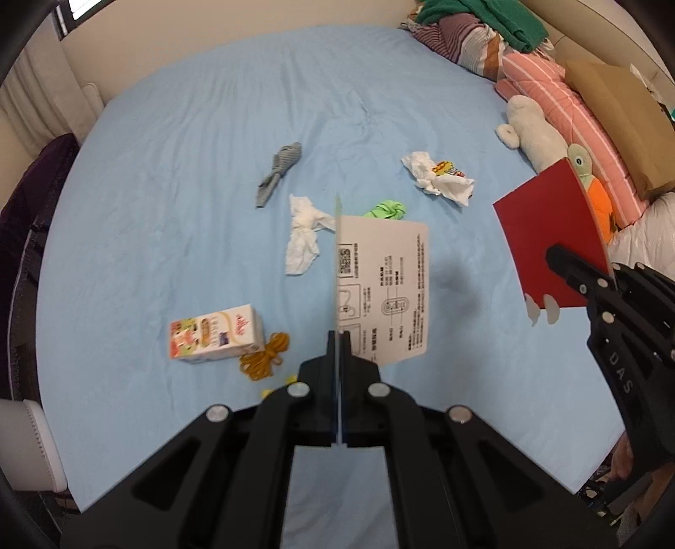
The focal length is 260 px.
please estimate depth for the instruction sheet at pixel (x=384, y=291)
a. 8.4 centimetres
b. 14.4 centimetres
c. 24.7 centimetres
b
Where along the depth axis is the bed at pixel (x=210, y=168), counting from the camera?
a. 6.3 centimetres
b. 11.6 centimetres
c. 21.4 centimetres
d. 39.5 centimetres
d
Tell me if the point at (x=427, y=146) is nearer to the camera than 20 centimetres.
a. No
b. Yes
a
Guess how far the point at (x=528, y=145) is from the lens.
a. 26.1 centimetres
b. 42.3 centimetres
b
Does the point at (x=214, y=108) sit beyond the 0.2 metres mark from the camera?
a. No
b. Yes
b
